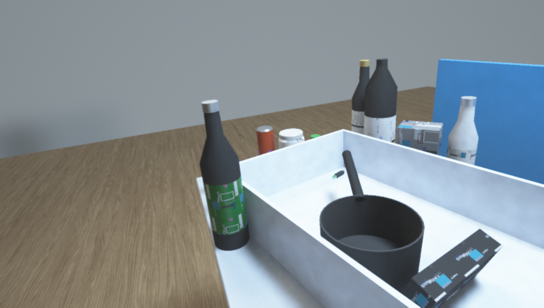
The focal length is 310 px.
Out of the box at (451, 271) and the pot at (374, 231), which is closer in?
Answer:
the box
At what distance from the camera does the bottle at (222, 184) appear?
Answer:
about 58.7 cm
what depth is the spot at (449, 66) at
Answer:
about 111.6 cm
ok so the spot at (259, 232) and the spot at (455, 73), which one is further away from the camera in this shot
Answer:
the spot at (455, 73)
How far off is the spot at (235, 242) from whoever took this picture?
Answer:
about 63.6 cm
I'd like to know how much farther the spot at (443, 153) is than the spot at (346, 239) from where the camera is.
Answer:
about 58.6 cm
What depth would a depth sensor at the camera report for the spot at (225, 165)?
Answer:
about 57.7 cm
